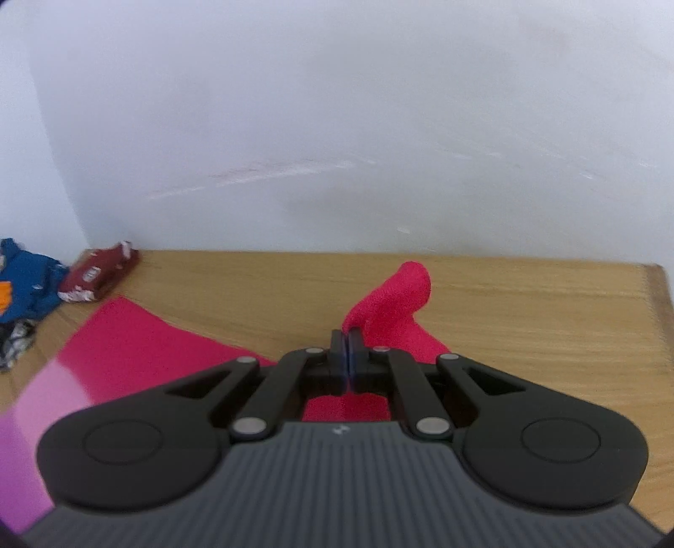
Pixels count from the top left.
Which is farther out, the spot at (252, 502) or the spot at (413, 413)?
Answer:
The spot at (413, 413), it's more distant.
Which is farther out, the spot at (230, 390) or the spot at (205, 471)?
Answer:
The spot at (230, 390), it's more distant.
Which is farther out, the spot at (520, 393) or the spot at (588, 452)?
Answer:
The spot at (520, 393), it's more distant.
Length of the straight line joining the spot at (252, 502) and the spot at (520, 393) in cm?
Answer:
About 6.6 cm.
